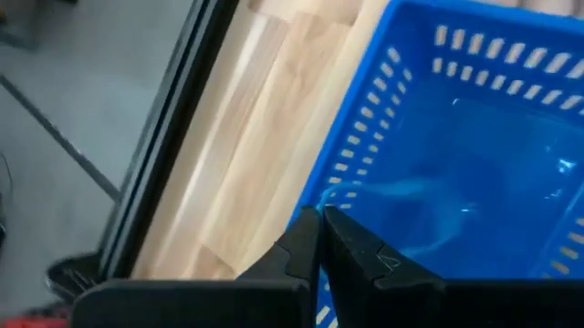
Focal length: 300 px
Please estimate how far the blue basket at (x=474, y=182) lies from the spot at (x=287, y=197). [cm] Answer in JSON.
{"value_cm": 10.8}
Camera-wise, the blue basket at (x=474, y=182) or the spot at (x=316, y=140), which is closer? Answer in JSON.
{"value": "blue basket at (x=474, y=182)"}
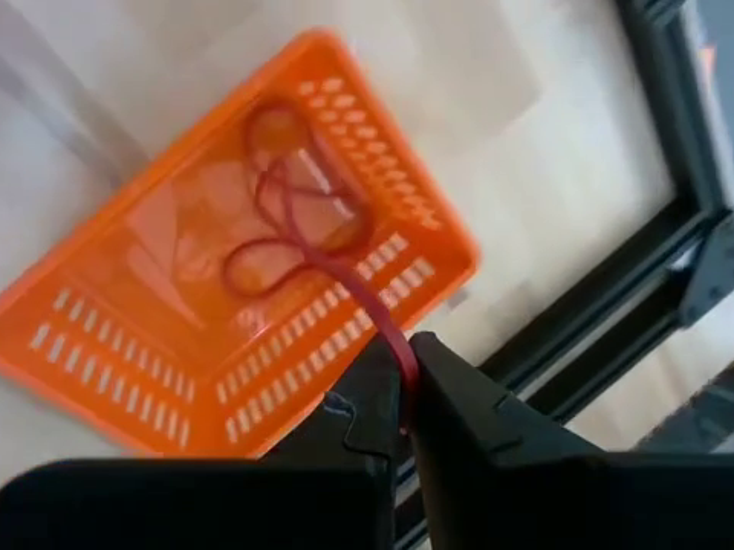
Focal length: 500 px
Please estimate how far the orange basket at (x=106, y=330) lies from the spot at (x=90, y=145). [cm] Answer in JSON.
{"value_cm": 7.5}
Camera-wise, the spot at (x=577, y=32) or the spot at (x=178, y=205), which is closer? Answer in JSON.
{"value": "spot at (x=178, y=205)"}
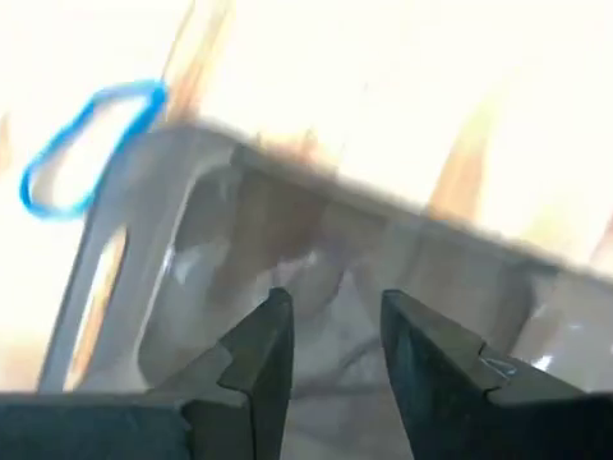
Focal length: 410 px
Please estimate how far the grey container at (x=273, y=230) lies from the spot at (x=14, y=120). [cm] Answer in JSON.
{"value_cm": 11.9}
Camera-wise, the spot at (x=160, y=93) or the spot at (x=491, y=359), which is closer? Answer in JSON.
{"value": "spot at (x=491, y=359)"}
